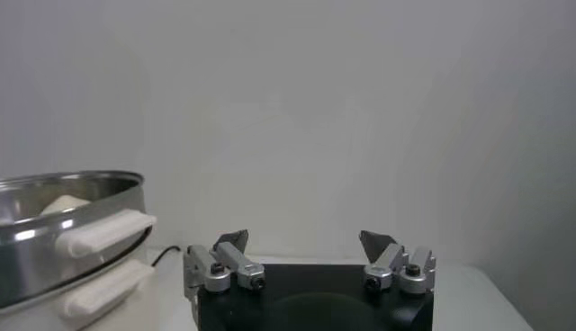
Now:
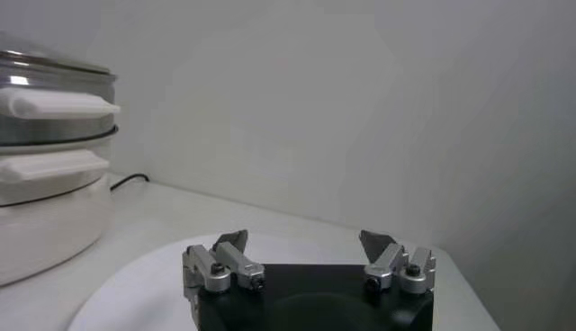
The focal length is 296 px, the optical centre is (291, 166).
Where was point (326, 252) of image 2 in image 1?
hidden
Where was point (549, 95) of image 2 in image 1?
[550, 104]
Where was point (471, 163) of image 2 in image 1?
[488, 180]
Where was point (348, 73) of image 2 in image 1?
[351, 118]
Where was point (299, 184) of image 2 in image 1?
[324, 229]
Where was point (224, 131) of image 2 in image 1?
[244, 192]
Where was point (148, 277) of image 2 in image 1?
out of view
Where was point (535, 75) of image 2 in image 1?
[532, 87]
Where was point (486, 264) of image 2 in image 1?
[526, 275]
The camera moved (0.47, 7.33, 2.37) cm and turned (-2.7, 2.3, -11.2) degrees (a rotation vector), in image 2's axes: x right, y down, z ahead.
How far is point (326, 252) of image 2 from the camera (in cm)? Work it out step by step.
In image 1: hidden, so can't triangulate
Estimated depth ~ 46.9 cm
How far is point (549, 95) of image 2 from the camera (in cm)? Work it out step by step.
In image 1: (550, 104)
Lens distortion: small
Without the rotation = (550, 104) rotated by (2.7, -2.3, 11.2) degrees = (540, 141)
Parallax in y = 141 - 95 = 46 px
Pixels from centre = 141 - 166 = -25 px
Depth = (focal length * move down - pixels from centre * move ahead) / parallax = (296 * 7.33 - (-25) * 2.37) / 46 = (2169.68 - (-59.25)) / 46 = 2228.93 / 46 = 48.5 cm
